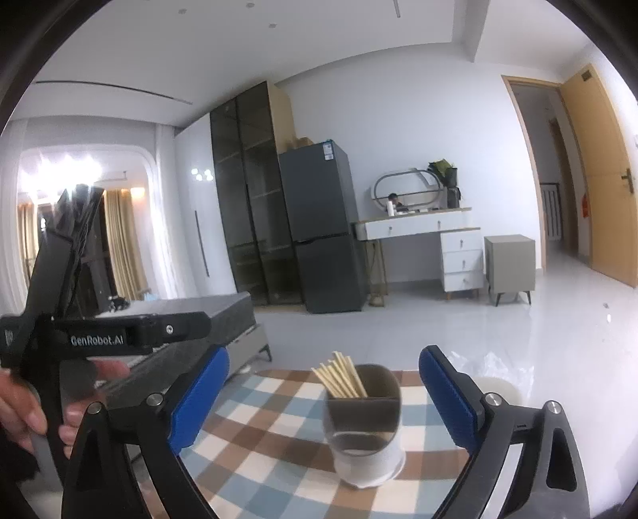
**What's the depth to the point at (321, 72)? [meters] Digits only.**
1.97

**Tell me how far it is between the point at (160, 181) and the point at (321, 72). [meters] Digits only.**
2.18

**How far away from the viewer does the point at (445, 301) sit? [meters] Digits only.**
1.82

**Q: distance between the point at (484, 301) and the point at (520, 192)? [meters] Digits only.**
1.12

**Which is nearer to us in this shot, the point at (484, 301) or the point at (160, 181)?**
point at (484, 301)

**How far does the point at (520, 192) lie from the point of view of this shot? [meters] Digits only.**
1.64

